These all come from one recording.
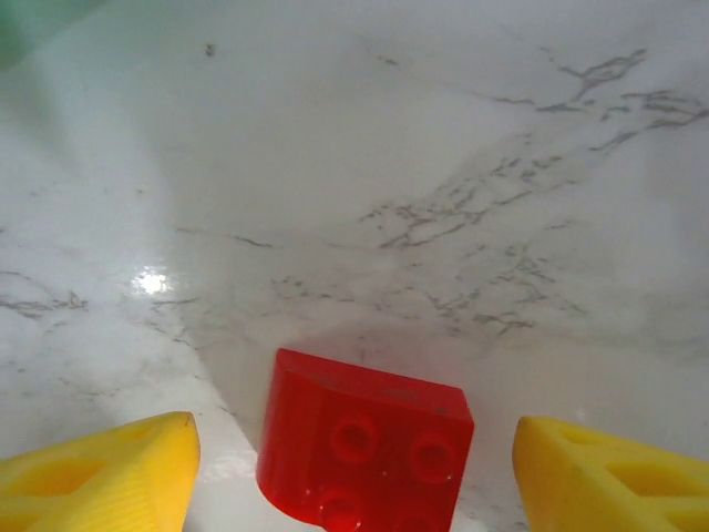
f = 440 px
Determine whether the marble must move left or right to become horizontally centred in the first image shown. right
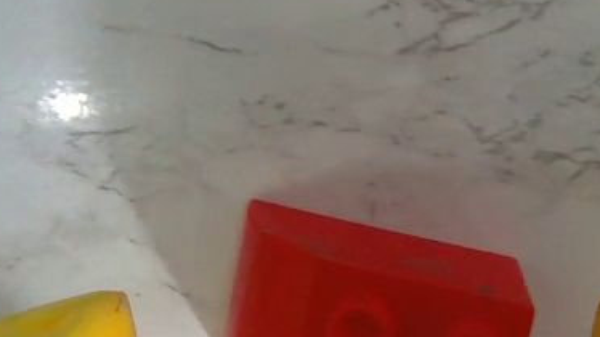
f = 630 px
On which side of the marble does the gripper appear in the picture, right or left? right
